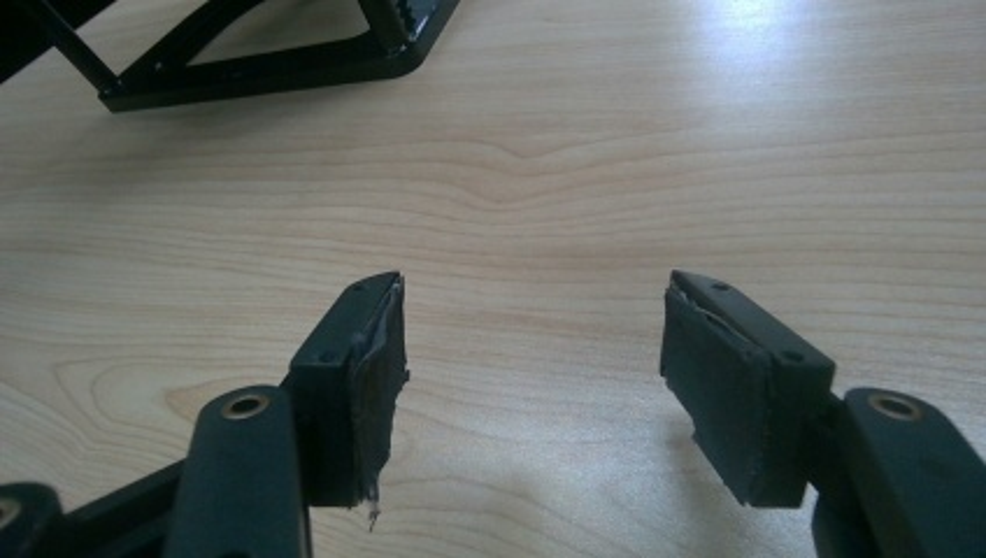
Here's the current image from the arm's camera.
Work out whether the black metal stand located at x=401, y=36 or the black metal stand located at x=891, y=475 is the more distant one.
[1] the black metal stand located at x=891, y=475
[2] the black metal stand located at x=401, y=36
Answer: 2
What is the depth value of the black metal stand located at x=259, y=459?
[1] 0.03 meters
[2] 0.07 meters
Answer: 2
